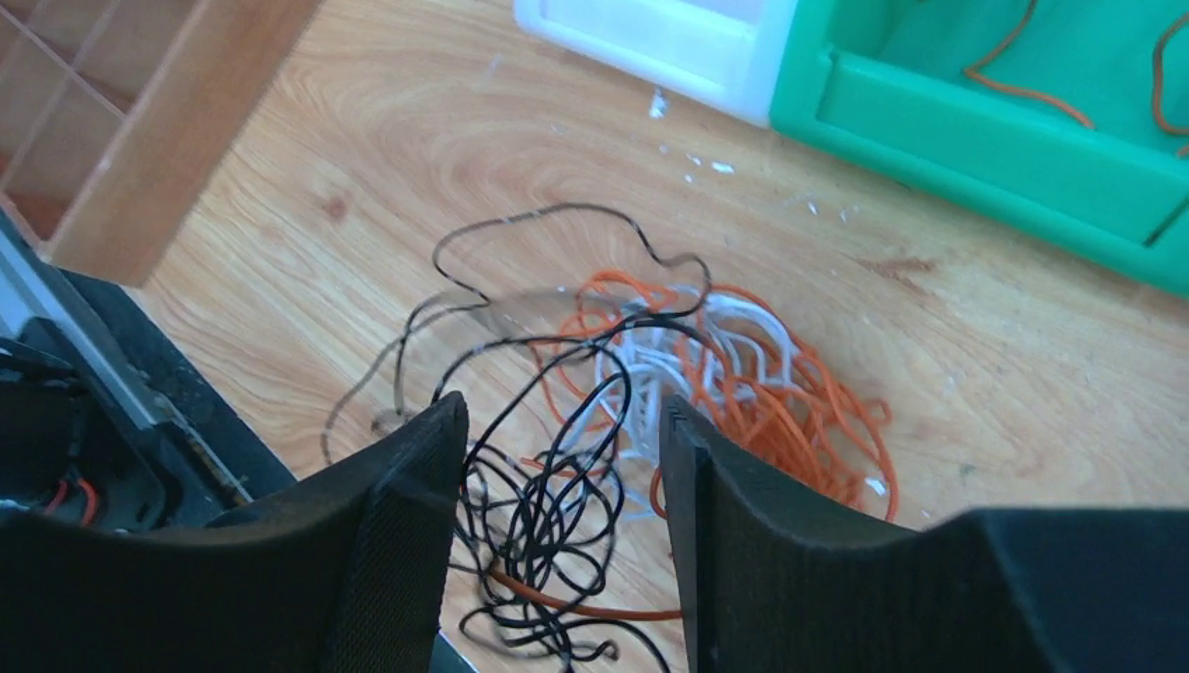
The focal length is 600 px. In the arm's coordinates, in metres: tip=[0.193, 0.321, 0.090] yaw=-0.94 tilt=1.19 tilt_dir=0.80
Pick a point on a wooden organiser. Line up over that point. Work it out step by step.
Wooden organiser: pixel (167, 91)
Going straight down, the gripper lands at: (656, 444)
Error right in the image ≈ -0.251 m
Error up in the image ≈ 0.193 m
Image right, in the arm's axes = (cos(yaw), sin(yaw)) = (cos(-0.94), sin(-0.94)) = (0.590, -0.808)
Image up, in the arm's axes = (-sin(yaw), cos(yaw)) = (0.808, 0.590)
Move = error right · image right + error up · image up = -0.251 · (0.590, -0.808) + 0.193 · (0.808, 0.590) = (0.008, 0.317) m
New position = tip + move = (0.193, 0.321) + (0.008, 0.317) = (0.201, 0.638) m
Distance to move = √(0.008² + 0.317²) = 0.317 m
Lined up to begin with (within 0.02 m)? 0.317 ≥ 0.02, so no
